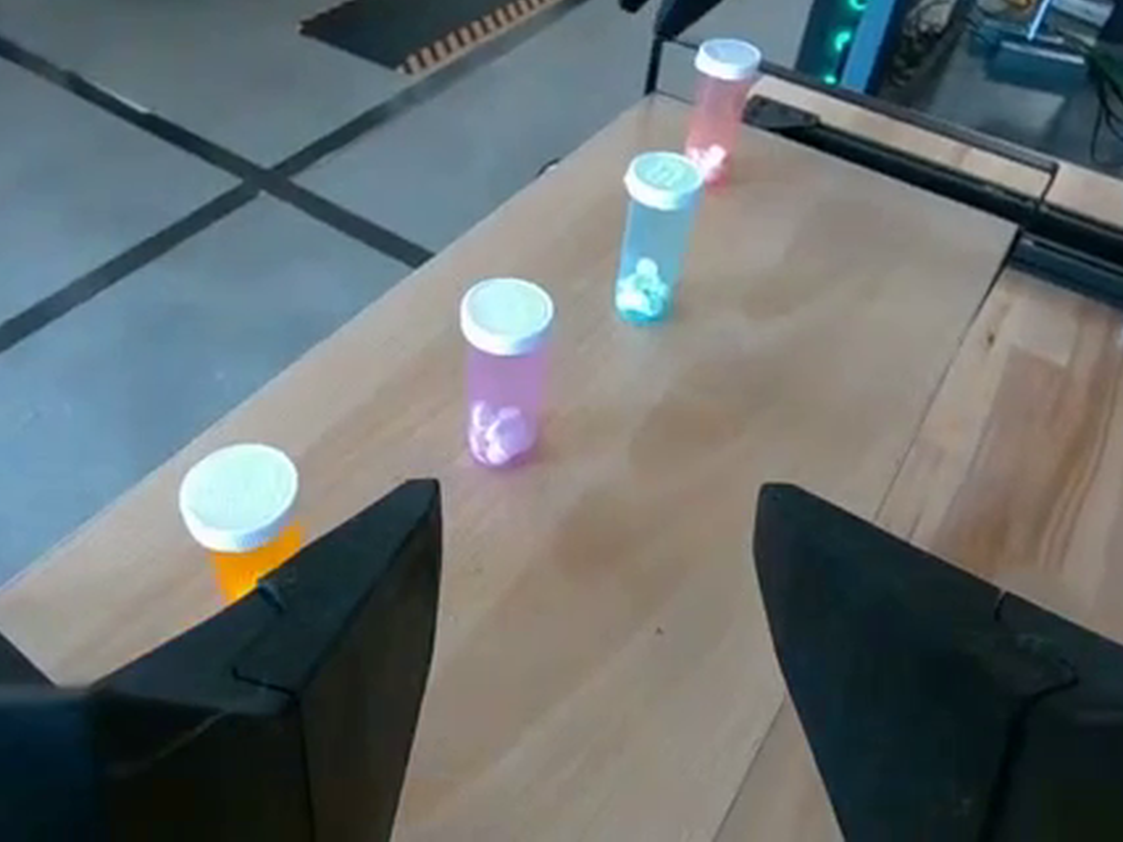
1. Let me know the depth of the white cap at (243,482).
Roughly 20 centimetres from the viewpoint.
2. Could you work out the distance between the white cap at (243,482) and the pink bottle at (506,303)?
Around 9 centimetres, point to point.
3. Would a ruler show the white cap at (243,482) as wider than 1 centimetre?
yes
4. narrower than 1 centimetre, the pink bottle at (506,303)?
no
